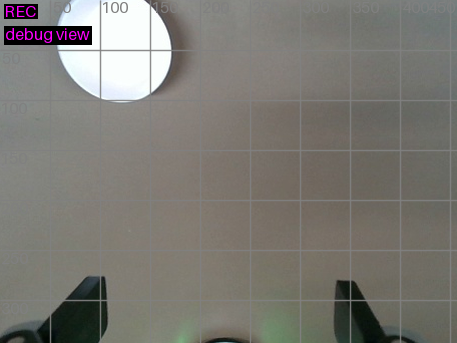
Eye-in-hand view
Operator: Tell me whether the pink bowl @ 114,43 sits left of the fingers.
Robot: yep
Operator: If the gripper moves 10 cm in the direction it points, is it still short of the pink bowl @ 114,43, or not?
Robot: yep
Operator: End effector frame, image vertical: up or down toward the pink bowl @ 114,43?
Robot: up
